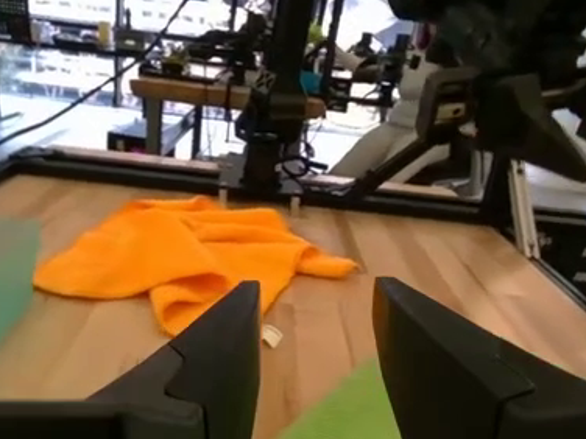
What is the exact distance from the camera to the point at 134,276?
47.5cm

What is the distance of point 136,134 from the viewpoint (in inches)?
95.43

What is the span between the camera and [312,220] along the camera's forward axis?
73.2 centimetres

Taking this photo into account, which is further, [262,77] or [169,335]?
[262,77]

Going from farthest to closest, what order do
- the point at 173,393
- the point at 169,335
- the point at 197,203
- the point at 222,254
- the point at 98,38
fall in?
1. the point at 98,38
2. the point at 197,203
3. the point at 222,254
4. the point at 169,335
5. the point at 173,393

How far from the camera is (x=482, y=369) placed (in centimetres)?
6.7

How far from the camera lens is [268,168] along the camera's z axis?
0.769m

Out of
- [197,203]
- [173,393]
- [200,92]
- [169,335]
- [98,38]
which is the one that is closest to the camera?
[173,393]

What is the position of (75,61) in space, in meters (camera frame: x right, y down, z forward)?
(-1.666, -1.210, 3.748)

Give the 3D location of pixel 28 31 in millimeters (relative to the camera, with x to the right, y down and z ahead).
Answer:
(-1864, -1324, 3426)

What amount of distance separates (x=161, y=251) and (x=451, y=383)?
45.3cm

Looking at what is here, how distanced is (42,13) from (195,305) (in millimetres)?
4071

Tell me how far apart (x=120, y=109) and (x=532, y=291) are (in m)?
3.648

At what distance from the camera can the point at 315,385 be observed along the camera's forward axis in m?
0.380

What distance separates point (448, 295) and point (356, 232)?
0.594 feet

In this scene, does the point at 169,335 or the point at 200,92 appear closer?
the point at 169,335

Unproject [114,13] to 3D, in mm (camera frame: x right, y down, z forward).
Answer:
(-1355, -1565, 3723)

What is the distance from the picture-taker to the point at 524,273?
65.5 cm

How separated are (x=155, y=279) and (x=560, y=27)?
0.384 m

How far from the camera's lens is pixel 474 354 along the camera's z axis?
0.236ft

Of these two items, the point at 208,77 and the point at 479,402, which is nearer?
the point at 479,402

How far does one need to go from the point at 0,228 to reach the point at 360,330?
1.089ft

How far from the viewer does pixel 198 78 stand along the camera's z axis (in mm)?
2047
